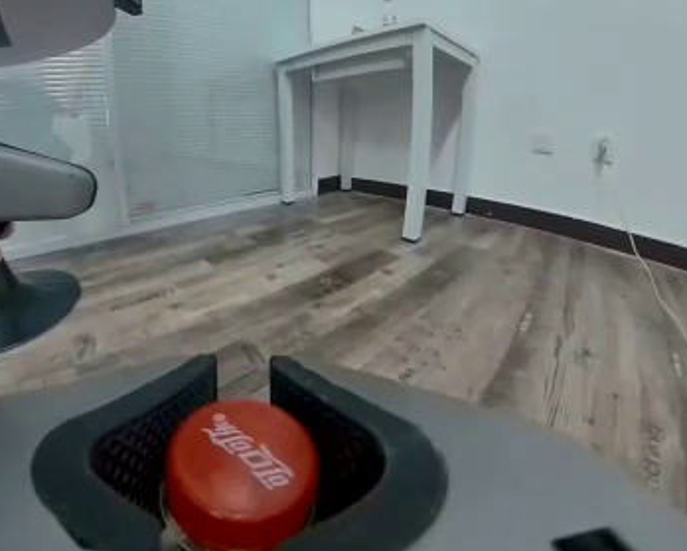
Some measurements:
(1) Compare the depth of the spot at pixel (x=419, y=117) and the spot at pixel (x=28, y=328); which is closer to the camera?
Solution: The spot at pixel (x=28, y=328)
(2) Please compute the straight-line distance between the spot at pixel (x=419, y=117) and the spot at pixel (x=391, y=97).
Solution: 724 mm
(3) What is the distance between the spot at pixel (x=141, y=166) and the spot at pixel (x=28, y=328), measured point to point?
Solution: 784 mm
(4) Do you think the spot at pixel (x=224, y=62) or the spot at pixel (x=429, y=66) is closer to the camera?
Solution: The spot at pixel (x=429, y=66)
